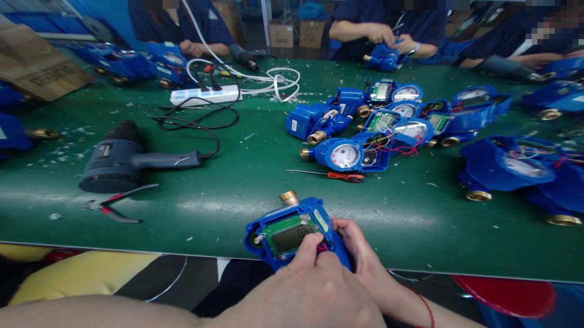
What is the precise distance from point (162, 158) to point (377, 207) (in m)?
0.488

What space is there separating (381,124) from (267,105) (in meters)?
0.400

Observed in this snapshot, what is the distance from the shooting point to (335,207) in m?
0.301

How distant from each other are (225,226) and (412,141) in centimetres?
41.1

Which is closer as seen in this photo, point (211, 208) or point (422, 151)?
point (211, 208)

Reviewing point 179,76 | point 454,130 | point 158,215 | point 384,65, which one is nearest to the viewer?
point 158,215

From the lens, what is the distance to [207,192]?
1.034 feet

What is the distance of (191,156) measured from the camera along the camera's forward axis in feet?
1.084

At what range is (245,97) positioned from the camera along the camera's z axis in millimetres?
565

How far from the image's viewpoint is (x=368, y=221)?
0.930 feet

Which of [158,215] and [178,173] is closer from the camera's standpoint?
[158,215]

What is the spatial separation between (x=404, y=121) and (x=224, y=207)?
1.532 feet

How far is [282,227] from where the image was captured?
166 mm

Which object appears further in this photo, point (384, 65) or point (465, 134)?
point (384, 65)

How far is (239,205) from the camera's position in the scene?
0.299 meters

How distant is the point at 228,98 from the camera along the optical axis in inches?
20.35

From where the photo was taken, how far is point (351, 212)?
0.295 metres

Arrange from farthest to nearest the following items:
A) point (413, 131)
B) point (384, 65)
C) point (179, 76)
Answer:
point (384, 65)
point (179, 76)
point (413, 131)

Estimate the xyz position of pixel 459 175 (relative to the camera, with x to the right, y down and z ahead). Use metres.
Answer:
(0.388, 0.031, 0.343)

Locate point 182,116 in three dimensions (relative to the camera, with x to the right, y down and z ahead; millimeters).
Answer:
(-368, -215, 476)

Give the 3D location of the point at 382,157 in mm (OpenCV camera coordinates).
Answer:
(188, -22, 312)

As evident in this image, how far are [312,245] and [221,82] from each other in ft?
2.782

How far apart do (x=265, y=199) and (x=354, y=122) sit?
401mm
